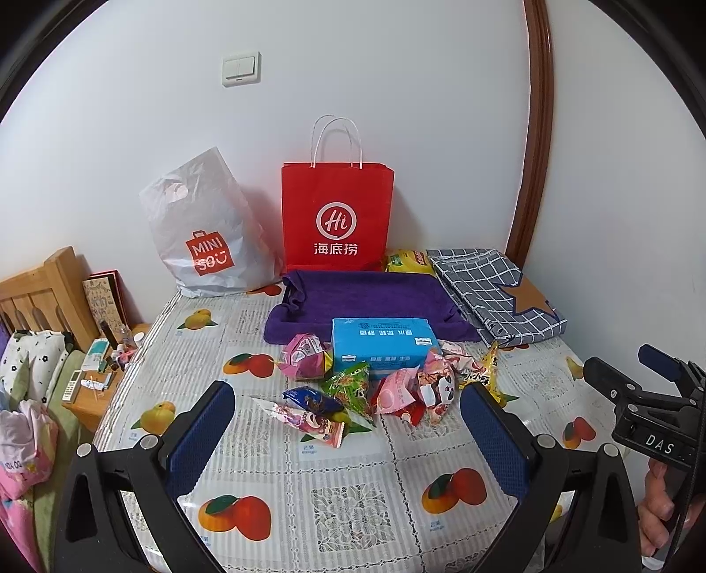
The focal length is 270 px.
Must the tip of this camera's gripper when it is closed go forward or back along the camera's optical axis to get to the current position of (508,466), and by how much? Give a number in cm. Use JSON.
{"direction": "back", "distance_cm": 6.7}

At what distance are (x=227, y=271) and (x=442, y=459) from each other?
519mm

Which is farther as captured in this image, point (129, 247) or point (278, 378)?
point (129, 247)

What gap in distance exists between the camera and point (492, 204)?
0.68 m

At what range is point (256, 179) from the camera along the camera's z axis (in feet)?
1.86

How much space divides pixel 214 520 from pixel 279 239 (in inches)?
24.33

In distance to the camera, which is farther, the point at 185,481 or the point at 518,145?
the point at 518,145

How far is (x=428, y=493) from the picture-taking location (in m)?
0.24

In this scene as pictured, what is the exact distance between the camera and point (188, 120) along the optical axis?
0.45m

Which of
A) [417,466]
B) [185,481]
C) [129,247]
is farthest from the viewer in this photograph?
[129,247]

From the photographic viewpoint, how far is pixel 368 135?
54.5 centimetres

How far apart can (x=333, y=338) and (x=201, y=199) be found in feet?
1.14

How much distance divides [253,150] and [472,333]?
61.5 centimetres

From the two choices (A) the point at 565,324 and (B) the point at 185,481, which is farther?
(A) the point at 565,324

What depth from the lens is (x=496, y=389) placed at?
36.0 cm

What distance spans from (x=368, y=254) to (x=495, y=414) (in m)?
0.54

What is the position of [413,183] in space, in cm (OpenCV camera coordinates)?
(16.5, -31.2, 62.6)

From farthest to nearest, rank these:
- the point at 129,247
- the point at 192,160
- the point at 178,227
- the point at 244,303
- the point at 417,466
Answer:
the point at 129,247
the point at 244,303
the point at 178,227
the point at 192,160
the point at 417,466

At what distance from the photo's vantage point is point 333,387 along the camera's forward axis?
340mm

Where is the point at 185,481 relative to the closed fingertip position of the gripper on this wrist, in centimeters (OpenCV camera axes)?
(-5.0, 2.0, -7.1)

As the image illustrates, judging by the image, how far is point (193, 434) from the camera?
0.07m

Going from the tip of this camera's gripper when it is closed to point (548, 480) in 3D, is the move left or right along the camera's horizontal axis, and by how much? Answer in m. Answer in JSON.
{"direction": "right", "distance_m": 0.053}

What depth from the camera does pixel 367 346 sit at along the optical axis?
370mm

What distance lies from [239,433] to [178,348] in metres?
0.22

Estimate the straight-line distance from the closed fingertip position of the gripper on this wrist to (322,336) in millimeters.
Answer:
317

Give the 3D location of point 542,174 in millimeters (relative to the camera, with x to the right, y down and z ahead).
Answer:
(567, -384, 568)

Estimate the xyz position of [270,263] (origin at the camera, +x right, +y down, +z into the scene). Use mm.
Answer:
(-177, -98, 596)
